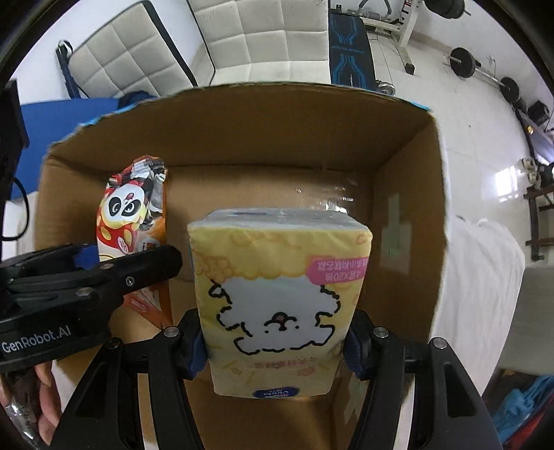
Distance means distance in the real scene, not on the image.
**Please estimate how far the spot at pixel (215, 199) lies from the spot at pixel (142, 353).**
Roughly 5.8 inches

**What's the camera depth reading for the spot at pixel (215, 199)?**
Roughly 7.3 inches

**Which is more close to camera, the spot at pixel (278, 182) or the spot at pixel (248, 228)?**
The spot at pixel (248, 228)

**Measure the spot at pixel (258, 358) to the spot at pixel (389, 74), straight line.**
Roughly 53.3 inches

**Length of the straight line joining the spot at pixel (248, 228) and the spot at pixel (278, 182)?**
Roughly 5.0 inches

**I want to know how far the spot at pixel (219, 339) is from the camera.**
Roughly 3.0 inches

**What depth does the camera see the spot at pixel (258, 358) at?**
Roughly 3.2 inches

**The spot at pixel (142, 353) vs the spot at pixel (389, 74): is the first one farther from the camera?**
No

